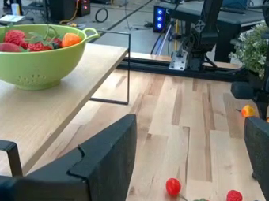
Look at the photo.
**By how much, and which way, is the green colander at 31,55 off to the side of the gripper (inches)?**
6.9 in left.

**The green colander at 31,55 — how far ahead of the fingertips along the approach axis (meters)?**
About 0.201 m, forward only.

